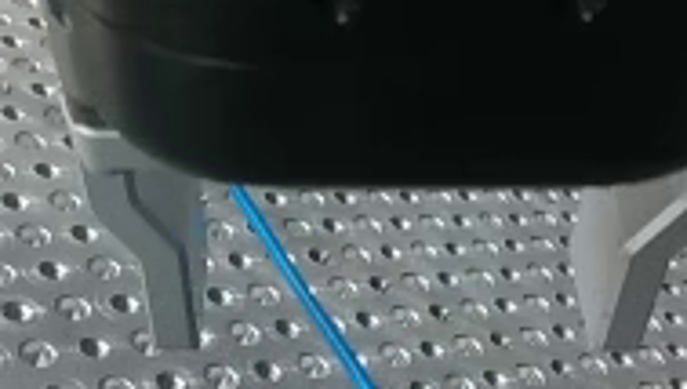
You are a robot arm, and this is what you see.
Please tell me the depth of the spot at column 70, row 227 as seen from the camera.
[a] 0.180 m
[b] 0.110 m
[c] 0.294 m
c
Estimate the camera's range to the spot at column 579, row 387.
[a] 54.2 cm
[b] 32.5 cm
b
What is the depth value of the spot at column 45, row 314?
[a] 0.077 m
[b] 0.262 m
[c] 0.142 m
b
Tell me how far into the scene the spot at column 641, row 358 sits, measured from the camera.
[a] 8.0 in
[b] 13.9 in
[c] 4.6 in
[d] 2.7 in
b
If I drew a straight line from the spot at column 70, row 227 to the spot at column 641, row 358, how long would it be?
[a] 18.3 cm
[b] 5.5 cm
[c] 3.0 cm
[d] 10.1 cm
a
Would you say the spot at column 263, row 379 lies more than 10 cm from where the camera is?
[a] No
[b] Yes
b
